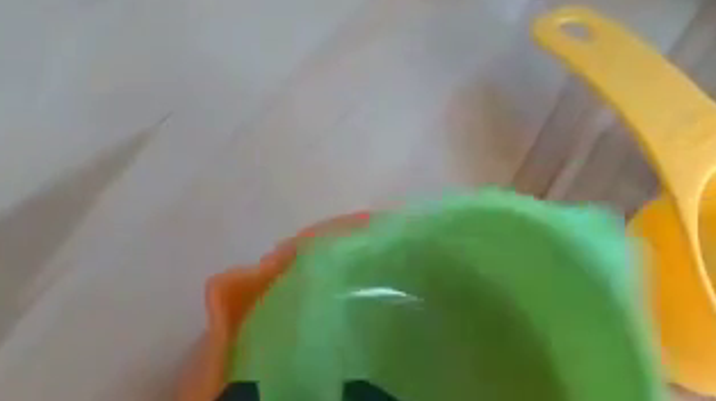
Seen from the camera, pixel <454, 240> lies at a depth of 139 mm.
The estimated depth of pixel <270, 329> from the camera is 116 mm.
The Euclidean distance from pixel <589, 105> to pixel <10, 390> measures 218 mm.
From the viewpoint of this photo, pixel <290, 117> is 223 mm away.
